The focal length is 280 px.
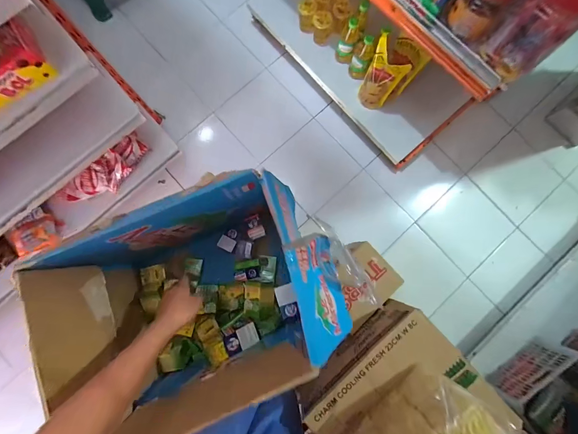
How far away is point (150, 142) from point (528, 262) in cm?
149.4

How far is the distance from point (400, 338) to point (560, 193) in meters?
1.032

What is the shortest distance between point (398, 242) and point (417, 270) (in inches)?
5.13

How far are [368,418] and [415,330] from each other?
243 mm

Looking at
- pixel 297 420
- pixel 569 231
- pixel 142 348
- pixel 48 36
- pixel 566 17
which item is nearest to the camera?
pixel 142 348

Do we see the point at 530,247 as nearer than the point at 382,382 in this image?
No

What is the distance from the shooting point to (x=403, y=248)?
116.6 cm

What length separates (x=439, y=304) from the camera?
42.96 inches

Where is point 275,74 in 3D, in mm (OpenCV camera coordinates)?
(-59, -611, 1212)

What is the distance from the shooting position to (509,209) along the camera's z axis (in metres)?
1.229

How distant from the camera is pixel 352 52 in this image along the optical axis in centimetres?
104.2

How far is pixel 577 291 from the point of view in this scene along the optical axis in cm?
106.5

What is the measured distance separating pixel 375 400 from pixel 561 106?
1.404 metres

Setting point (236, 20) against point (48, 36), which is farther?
point (236, 20)

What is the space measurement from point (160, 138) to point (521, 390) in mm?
1413

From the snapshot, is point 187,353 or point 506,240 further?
point 506,240

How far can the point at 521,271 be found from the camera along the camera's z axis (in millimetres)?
1113

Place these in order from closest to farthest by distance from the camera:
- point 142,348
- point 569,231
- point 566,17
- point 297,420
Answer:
1. point 142,348
2. point 566,17
3. point 297,420
4. point 569,231

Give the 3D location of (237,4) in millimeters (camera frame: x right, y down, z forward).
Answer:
(-226, -936, 1243)

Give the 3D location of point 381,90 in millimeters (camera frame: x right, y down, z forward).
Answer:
(315, -432, 970)

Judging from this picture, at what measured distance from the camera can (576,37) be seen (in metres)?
1.417

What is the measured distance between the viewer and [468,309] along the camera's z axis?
3.561ft

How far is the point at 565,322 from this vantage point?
1.028 metres
